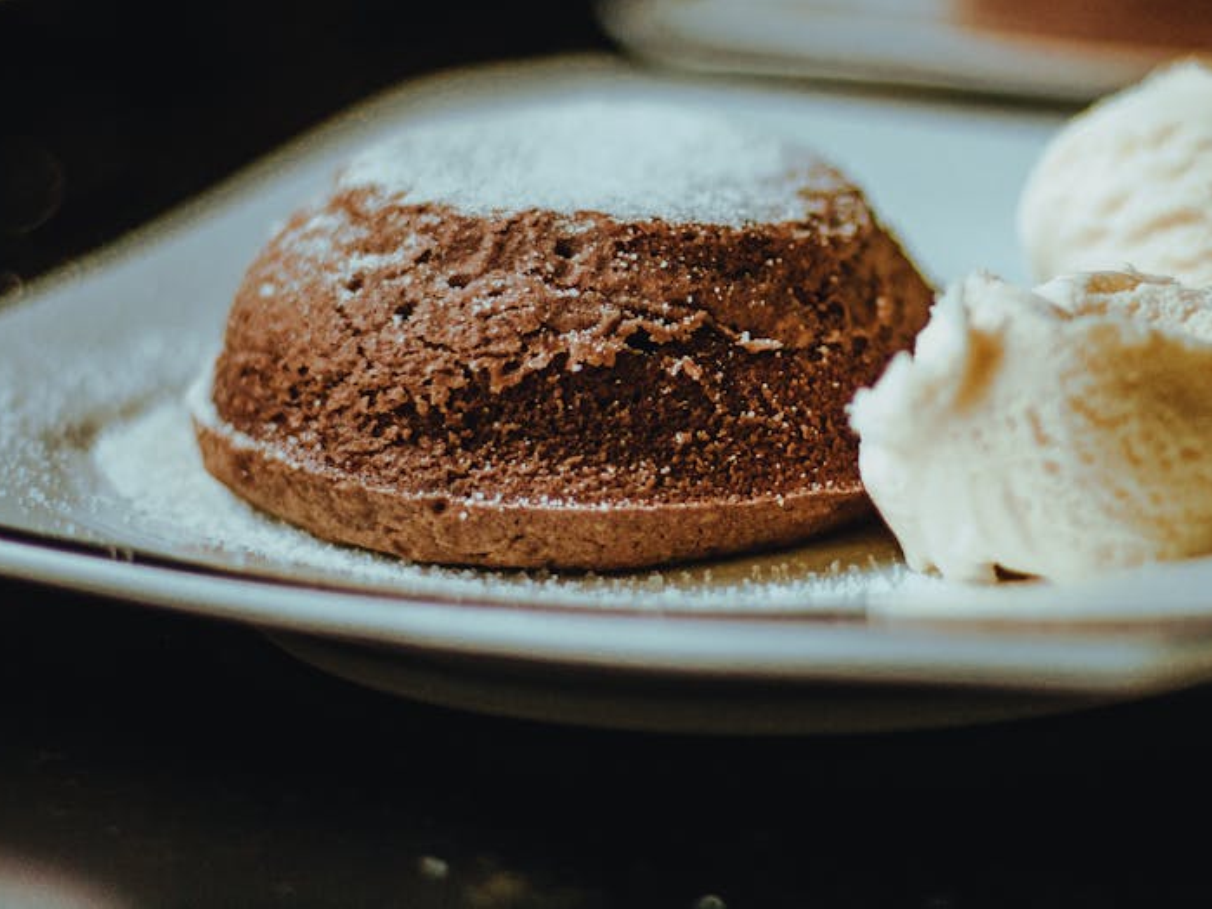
Check the length of the chocolate lava cake at 564,346. Answer in millimetres. Return JSON. -> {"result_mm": 73}
How far does the vanilla ice cream scoop at 1096,427 sit from the chocolate lava cake at 564,346 (millimetres)? Return JSON. -> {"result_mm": 56}
Depth reading at the vanilla ice cream scoop at 1096,427 (millimetres)? Return JSON. -> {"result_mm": 302}
How far off is the chocolate lava cake at 564,346 from whoever took this picture (millimetres)? Return JSON. -> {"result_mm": 327}
